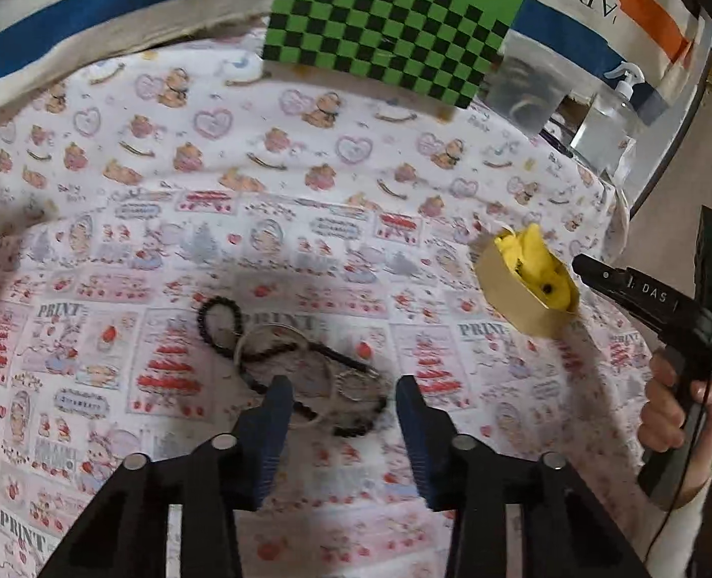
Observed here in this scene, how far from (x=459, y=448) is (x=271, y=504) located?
11.1 cm

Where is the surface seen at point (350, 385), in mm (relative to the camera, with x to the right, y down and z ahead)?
(-3, 60, 187)

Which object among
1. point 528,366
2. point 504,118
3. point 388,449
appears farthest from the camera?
point 504,118

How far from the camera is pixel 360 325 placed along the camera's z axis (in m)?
0.22

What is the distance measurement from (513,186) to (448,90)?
0.554ft

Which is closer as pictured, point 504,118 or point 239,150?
point 239,150

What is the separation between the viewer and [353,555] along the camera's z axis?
118 mm

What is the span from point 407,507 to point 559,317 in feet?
0.74

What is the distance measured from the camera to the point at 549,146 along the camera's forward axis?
0.954ft

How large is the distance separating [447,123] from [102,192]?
1.182ft

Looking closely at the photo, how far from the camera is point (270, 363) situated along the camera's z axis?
0.18 m

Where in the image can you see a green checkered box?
(385, 29)

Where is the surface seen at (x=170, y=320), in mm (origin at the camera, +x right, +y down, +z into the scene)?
(-119, 19, 173)

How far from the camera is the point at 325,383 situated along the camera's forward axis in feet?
0.60

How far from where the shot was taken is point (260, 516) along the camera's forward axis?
0.394ft

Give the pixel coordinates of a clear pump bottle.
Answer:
(607, 125)

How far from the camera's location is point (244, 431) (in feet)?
0.25

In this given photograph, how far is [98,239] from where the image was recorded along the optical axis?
194 mm

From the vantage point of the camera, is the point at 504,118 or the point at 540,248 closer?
the point at 504,118
